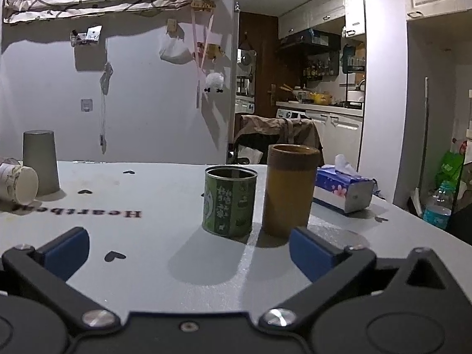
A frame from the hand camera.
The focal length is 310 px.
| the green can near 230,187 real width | 6.7 cm |
